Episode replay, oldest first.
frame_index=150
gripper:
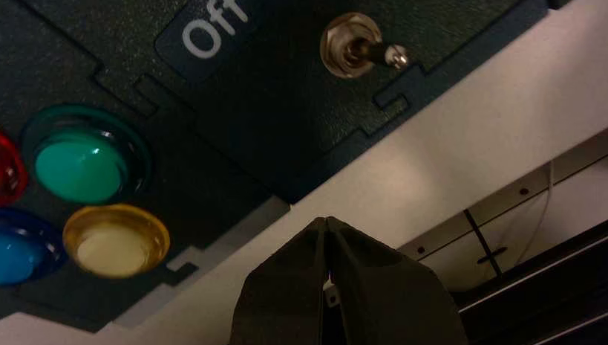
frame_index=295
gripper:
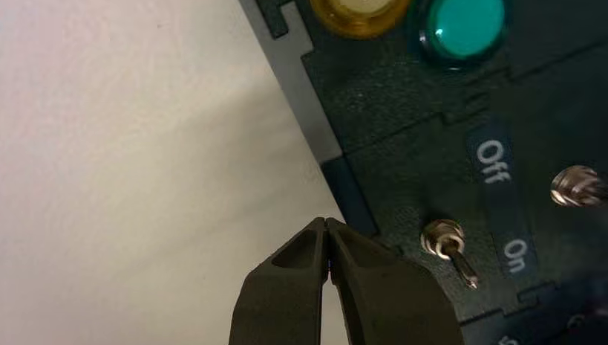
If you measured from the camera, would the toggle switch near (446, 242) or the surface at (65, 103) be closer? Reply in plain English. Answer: Of the toggle switch near (446, 242) and the surface at (65, 103), the camera is closer to the toggle switch near (446, 242).
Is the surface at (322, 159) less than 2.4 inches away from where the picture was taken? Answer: No.
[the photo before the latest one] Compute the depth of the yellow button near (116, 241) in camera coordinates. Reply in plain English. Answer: The z-distance from the camera to the yellow button near (116, 241) is 4.1 inches.
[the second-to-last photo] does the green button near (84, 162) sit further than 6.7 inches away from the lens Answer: No.
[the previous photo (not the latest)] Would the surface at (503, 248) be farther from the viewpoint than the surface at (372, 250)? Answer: Yes.
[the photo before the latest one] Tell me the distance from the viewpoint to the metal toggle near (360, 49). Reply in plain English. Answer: The estimated depth of the metal toggle near (360, 49) from the camera is 3.3 inches.
